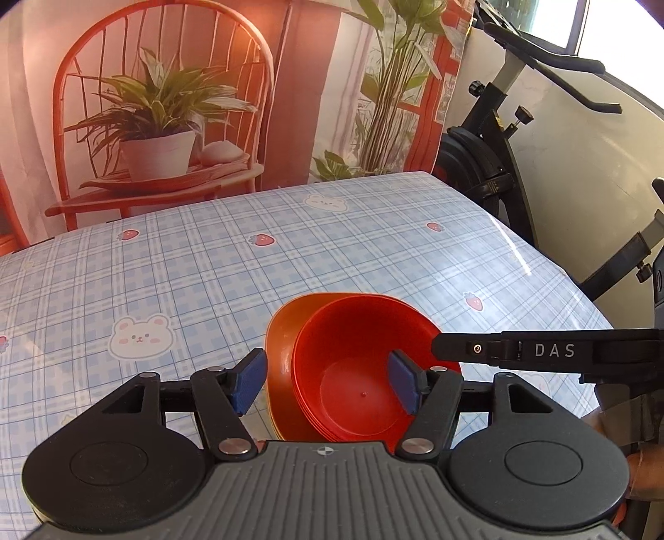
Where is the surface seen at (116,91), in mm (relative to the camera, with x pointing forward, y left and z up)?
(319, 313, 278)

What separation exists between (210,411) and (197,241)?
0.309 m

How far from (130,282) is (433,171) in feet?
2.910

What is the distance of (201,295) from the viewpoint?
0.291 meters

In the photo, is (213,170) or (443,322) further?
(213,170)

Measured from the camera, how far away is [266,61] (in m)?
0.418

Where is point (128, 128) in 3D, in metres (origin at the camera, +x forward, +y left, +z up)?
(0.375, 0.312, 0.237)

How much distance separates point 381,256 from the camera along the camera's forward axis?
38.3 cm

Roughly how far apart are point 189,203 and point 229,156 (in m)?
0.114

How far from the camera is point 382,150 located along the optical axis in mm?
699

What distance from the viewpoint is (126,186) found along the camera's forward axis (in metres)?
0.443

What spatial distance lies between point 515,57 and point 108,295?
37.74 inches

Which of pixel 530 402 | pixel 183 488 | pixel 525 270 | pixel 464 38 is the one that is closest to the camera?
pixel 183 488

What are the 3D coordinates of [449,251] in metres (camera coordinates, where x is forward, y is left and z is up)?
(0.421, -0.175, 0.040)

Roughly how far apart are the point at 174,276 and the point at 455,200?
502 millimetres

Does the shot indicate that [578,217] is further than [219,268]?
Yes

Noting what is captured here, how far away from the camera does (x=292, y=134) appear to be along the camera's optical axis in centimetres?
56.5

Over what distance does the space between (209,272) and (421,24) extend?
2.128ft

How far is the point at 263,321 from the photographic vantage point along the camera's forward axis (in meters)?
0.285

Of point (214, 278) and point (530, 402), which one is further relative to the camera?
point (214, 278)

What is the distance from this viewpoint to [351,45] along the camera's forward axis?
1.517 feet

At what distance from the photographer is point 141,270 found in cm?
29.7

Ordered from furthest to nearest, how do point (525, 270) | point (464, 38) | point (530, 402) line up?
1. point (464, 38)
2. point (525, 270)
3. point (530, 402)
